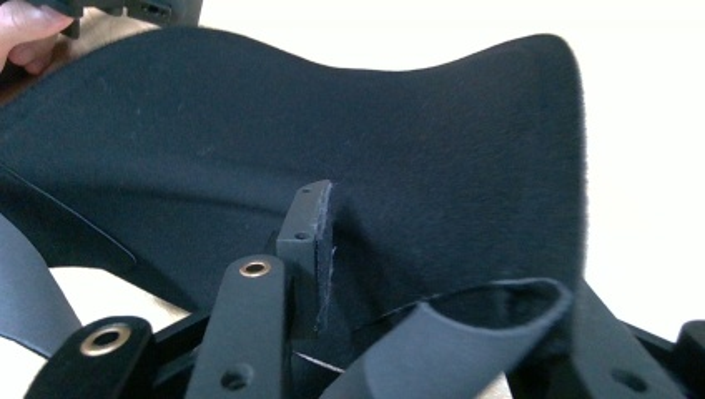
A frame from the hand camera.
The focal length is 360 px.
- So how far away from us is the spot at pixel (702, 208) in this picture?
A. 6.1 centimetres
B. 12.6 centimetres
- B
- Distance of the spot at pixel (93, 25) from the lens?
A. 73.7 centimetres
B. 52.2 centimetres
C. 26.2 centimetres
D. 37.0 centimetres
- C
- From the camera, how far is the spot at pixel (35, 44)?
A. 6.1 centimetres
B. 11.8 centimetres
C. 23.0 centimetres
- C
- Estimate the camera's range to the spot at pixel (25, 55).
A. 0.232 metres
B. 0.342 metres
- A
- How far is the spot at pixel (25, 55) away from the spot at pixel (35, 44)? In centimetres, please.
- 1.0 centimetres
